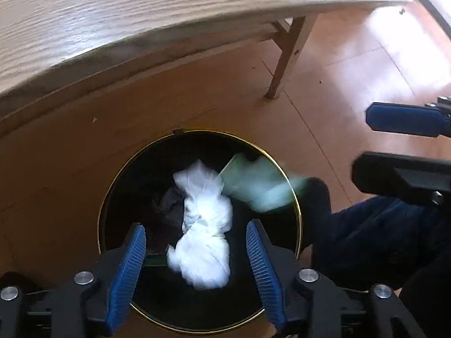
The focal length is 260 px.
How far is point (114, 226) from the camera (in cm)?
27.4
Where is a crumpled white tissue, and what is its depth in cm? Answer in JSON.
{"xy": [202, 231], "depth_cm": 29.5}
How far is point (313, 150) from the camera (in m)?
0.643
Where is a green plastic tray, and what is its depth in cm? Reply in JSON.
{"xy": [256, 184], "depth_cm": 31.7}
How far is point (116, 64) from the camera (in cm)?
13.1
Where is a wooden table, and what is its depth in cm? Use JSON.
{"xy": [64, 15], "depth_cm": 11.8}
